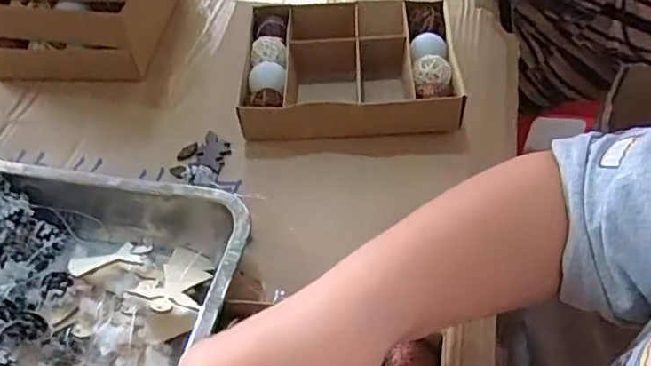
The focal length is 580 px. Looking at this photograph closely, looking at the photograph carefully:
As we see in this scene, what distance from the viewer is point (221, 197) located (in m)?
0.45

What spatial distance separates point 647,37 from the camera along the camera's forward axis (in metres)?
0.89

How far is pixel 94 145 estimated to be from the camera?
586 mm

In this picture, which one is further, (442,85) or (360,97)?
(360,97)

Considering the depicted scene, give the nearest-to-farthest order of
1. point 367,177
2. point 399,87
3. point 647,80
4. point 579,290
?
point 579,290, point 367,177, point 399,87, point 647,80

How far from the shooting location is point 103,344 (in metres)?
0.39

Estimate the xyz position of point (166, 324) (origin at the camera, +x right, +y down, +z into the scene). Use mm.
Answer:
(-113, 101, 410)

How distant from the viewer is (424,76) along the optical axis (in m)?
0.56

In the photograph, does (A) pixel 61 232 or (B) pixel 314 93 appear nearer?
(A) pixel 61 232

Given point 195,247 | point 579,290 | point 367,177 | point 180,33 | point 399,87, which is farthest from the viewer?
point 180,33

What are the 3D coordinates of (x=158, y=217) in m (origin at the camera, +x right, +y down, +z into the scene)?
(-0.133, 0.028, 0.468)

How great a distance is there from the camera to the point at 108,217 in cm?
47.9

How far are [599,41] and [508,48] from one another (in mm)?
243

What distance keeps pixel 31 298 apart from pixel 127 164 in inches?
6.82

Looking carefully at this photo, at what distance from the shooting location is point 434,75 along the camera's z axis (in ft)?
1.84

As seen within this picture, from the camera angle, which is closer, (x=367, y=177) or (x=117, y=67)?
(x=367, y=177)

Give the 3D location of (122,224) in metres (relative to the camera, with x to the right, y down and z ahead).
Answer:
(-0.165, 0.034, 0.477)

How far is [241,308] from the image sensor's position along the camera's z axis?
15.64 inches

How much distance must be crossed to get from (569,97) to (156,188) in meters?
0.75

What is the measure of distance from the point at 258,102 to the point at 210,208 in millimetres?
132

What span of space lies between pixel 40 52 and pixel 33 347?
0.34 metres

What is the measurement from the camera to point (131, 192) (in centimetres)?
46.8

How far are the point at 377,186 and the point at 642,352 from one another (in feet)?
1.02
